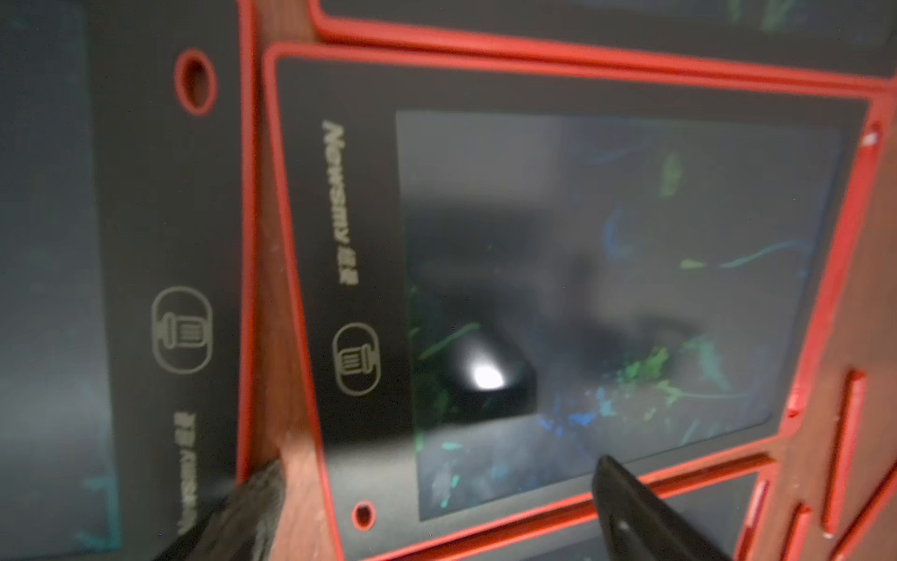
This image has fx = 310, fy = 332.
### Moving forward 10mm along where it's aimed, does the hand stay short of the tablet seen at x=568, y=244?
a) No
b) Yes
b) Yes

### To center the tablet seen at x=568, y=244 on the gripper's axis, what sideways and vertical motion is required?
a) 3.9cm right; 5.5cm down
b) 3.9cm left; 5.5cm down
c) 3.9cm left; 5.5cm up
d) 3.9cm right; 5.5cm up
d) 3.9cm right; 5.5cm up

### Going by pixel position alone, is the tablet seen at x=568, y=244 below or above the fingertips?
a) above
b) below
a) above

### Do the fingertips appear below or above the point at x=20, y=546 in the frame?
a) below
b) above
b) above

